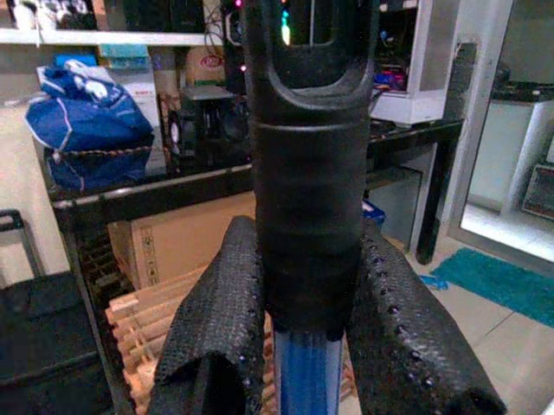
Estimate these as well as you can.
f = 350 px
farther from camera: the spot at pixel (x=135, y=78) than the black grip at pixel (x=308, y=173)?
Yes
